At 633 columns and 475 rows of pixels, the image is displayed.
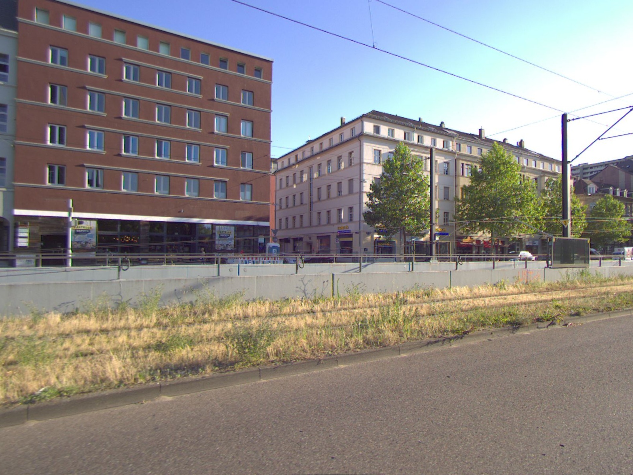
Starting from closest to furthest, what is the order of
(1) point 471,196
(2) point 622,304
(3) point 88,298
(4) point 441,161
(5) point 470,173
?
(3) point 88,298 → (2) point 622,304 → (1) point 471,196 → (5) point 470,173 → (4) point 441,161

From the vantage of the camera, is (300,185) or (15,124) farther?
(300,185)

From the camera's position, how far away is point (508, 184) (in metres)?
45.4

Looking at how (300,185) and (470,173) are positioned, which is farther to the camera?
(300,185)

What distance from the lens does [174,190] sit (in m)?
36.6

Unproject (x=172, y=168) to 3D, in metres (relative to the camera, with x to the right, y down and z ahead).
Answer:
(-13.13, -6.09, 36.53)

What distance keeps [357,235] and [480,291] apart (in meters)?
36.1

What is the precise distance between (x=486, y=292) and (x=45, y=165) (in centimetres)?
3447

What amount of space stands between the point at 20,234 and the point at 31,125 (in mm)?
8172

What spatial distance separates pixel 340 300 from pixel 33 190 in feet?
105

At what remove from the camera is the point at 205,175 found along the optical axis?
37882 mm

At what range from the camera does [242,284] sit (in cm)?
917

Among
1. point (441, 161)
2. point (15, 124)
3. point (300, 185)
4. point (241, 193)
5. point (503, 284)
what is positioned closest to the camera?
point (503, 284)

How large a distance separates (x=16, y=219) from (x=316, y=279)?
3103 centimetres

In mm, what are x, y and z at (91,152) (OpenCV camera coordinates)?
(-18579, -6785, 33495)

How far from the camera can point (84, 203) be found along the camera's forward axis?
33219mm

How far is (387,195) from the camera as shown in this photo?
4134cm

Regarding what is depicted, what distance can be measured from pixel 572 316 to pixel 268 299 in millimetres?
6549

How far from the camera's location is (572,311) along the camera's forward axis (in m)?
7.73

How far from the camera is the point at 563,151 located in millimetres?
16478

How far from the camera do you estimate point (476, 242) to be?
57122mm

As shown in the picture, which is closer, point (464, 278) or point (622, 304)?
point (622, 304)

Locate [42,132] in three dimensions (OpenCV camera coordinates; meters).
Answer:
(-21.48, -7.96, 31.97)
